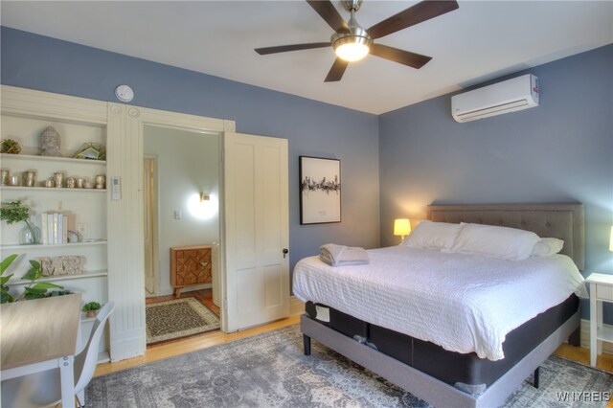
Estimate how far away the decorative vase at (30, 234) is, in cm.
248.0
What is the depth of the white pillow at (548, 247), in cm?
283.6
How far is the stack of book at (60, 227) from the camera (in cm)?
250.6
